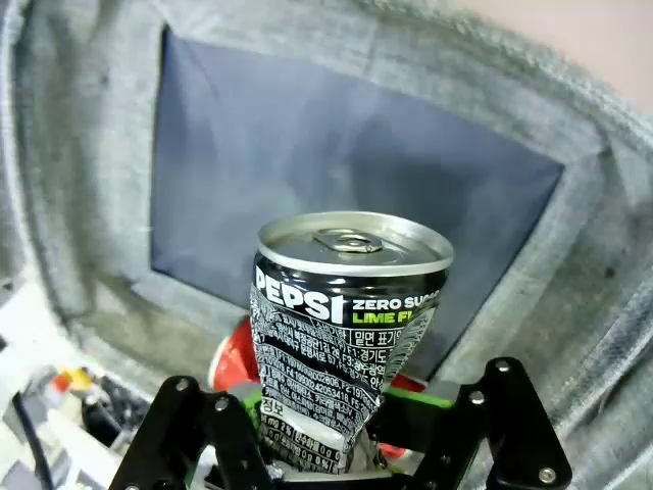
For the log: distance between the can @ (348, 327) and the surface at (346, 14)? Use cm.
12.5

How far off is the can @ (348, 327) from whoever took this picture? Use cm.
8.1

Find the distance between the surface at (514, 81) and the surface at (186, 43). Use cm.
15.2

